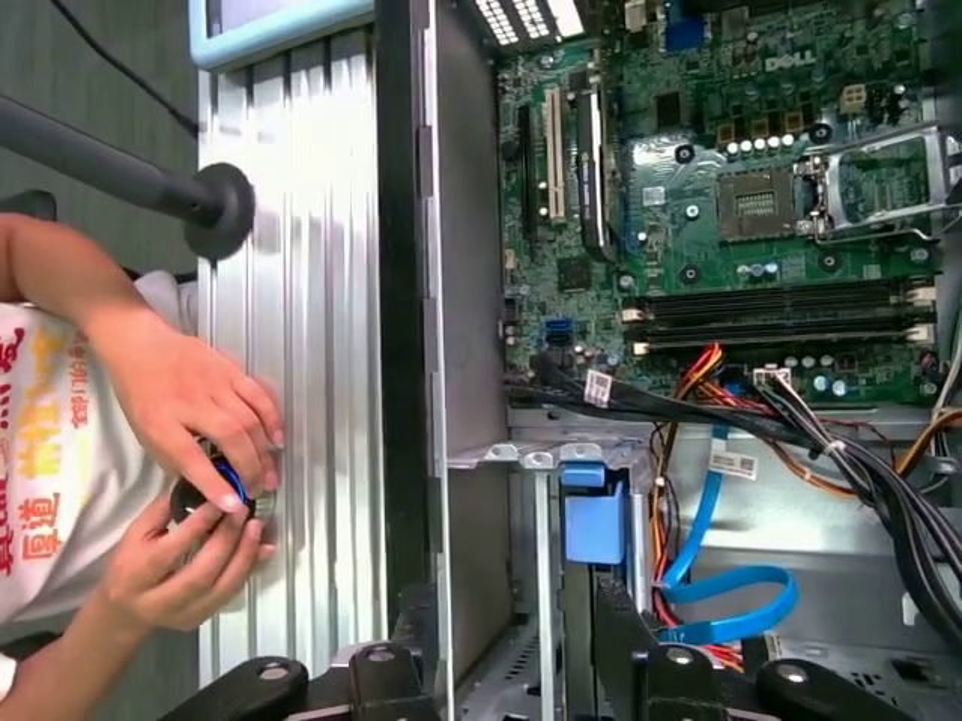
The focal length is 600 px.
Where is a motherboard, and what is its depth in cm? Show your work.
Location: (723, 179)
Endpoints: (502, 203), (944, 203)
Apparent size = 944 - 502 = 442 px
Physical size: about 24.6 cm
Depth = focal length * physical size / apparent size = 600 * 24.6 / 442 = 33.4 cm
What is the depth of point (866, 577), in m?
0.34
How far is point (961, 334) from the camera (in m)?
0.31
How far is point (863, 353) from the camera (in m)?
0.33
